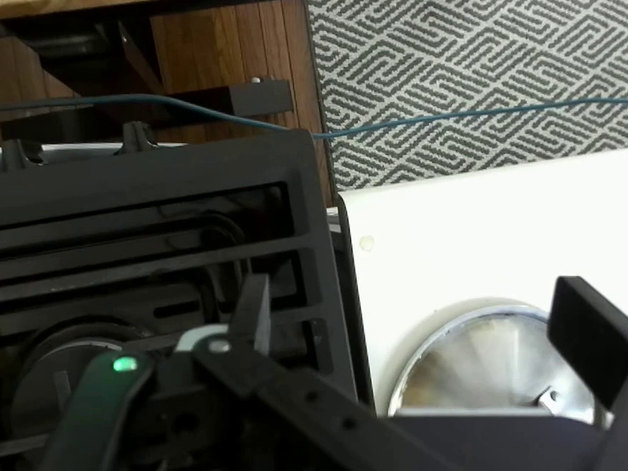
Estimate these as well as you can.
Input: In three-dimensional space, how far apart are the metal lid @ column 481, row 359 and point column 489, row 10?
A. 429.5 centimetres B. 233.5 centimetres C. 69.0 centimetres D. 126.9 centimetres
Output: D
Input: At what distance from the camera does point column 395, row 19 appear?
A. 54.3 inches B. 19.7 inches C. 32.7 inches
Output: A
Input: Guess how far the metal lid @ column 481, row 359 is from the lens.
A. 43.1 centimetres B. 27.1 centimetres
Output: A
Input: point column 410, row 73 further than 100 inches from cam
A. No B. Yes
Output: A
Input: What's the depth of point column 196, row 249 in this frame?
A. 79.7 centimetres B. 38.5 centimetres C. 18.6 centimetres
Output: B
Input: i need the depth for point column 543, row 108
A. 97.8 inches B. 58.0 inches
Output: B
